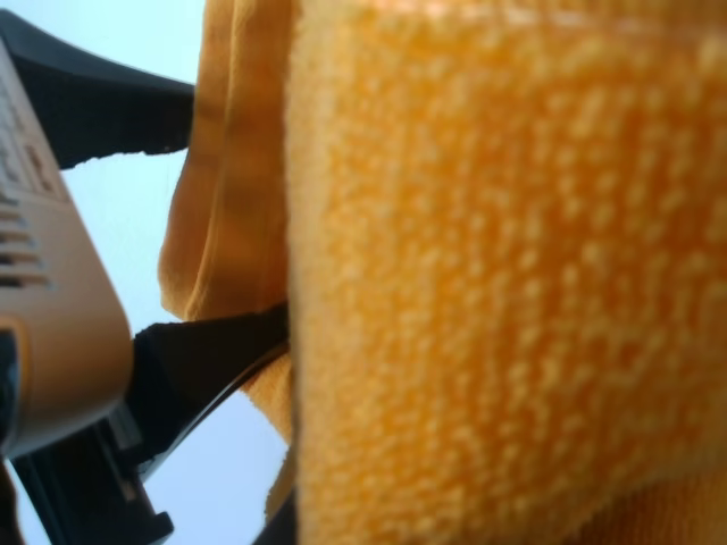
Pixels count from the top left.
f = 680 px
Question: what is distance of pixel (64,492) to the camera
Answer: About 3.7 inches.

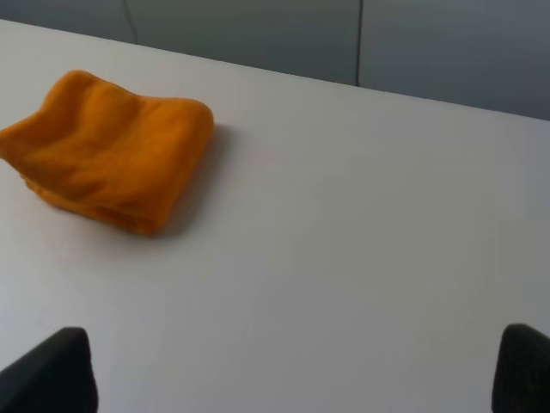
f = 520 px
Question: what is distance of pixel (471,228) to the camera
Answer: About 19.3 inches.

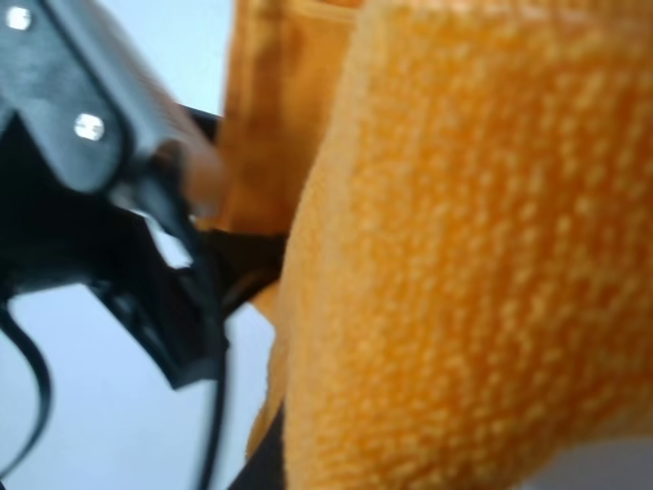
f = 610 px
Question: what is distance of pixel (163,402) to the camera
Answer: About 15.5 inches.

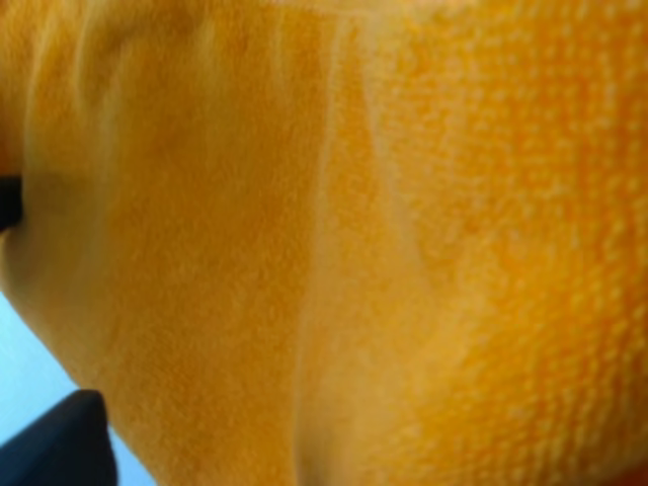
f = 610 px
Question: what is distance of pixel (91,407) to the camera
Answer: About 4.2 inches.

